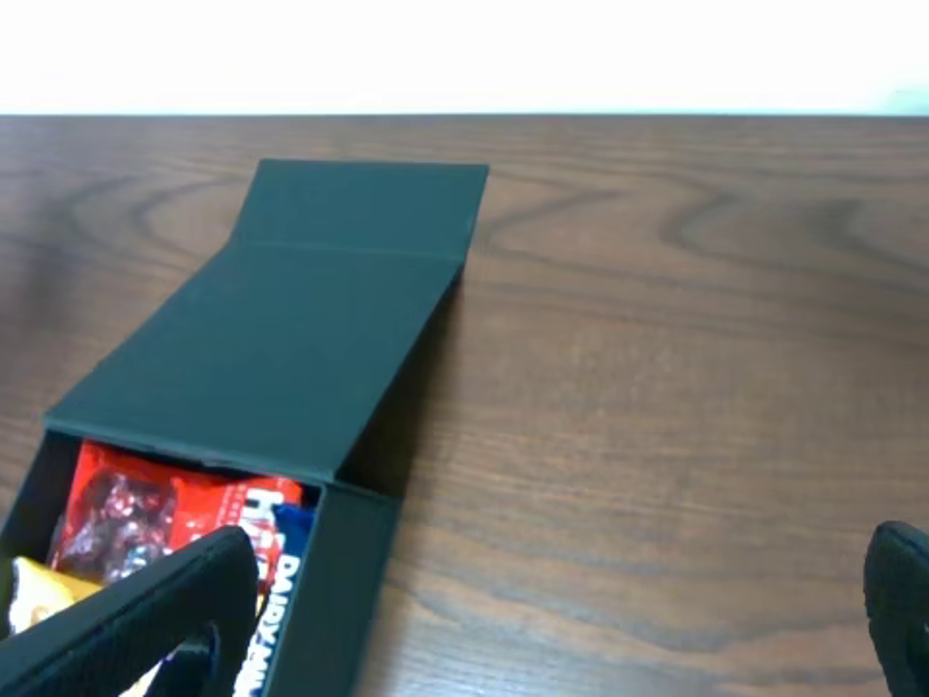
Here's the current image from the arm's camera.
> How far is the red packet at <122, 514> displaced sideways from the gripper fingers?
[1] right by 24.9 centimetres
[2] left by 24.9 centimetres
[2]
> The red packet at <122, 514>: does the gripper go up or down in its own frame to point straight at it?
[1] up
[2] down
[2]
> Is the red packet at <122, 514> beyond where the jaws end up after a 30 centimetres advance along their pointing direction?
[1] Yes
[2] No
[2]
